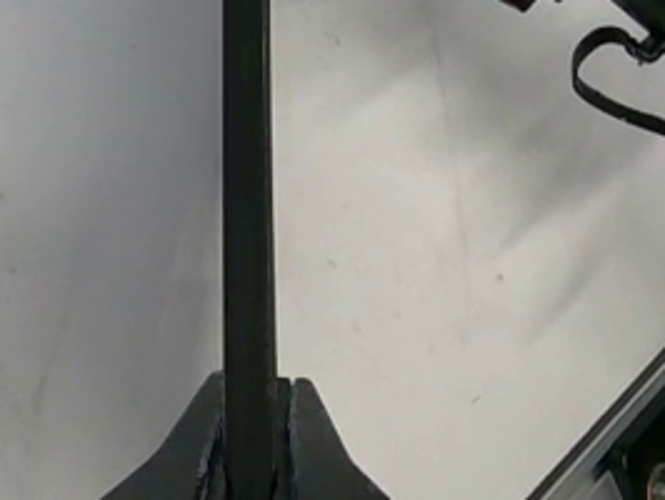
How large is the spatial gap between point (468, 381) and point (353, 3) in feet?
0.554

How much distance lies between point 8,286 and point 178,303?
6.1 centimetres

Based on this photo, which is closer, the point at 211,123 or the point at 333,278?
the point at 211,123

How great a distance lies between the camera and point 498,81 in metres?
0.462

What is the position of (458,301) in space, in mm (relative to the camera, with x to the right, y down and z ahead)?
(55, 23, 433)

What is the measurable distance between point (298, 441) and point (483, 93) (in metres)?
0.364

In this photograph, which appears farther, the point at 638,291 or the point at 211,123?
the point at 638,291

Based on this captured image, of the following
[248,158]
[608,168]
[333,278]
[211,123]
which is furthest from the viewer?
[608,168]

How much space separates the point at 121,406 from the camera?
33.0 centimetres

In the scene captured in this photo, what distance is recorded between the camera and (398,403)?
406 millimetres

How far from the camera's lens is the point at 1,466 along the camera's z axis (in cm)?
30.3

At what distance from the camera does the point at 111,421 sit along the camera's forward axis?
1.073 feet

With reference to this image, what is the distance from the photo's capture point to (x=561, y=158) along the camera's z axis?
1.594 ft

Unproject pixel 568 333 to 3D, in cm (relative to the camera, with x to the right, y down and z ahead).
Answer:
(11.4, 4.1, 47.7)

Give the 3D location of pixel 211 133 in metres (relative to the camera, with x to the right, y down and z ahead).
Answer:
(-0.045, -0.042, 0.362)

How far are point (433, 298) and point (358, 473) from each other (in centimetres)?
32.4

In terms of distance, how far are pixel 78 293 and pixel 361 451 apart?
0.441ft

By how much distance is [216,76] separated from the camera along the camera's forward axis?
14.42 inches

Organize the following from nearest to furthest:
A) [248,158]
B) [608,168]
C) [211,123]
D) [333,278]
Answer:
[248,158] → [211,123] → [333,278] → [608,168]

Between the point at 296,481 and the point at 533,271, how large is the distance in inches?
14.94

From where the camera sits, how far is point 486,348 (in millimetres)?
441

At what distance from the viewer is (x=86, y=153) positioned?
0.331 m
